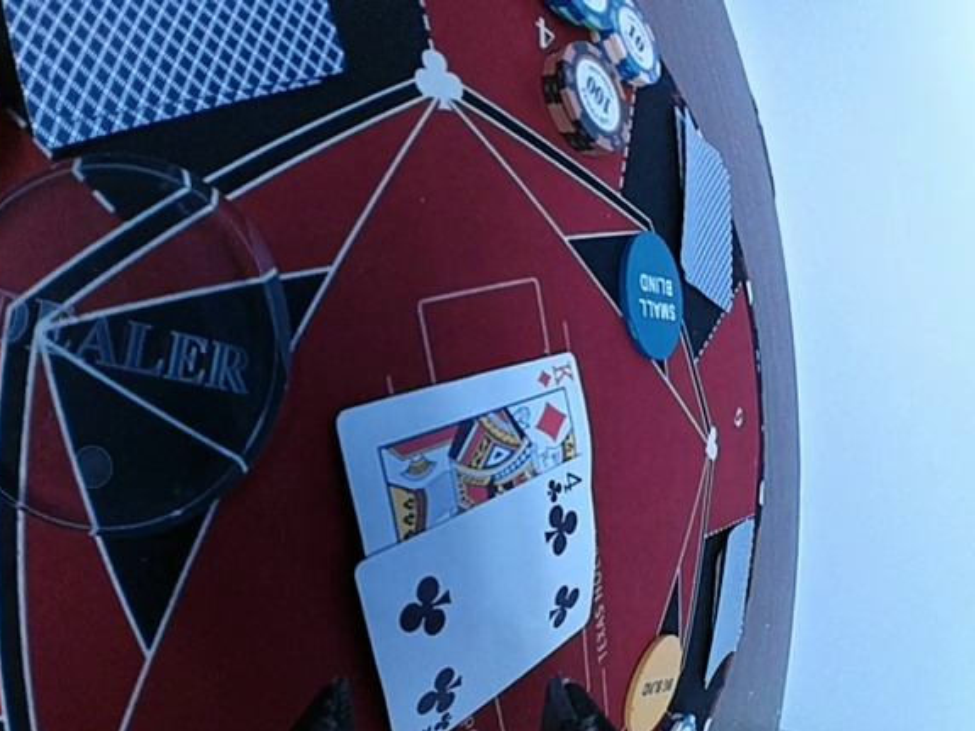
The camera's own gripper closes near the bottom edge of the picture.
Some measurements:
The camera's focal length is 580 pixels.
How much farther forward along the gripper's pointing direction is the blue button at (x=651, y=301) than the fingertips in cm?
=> 13.7cm
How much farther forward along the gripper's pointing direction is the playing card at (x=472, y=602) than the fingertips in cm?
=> 4.6cm
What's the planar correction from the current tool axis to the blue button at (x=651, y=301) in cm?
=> right by 7.5cm, then up by 4.1cm
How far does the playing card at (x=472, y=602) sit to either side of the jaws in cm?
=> right by 0.5cm
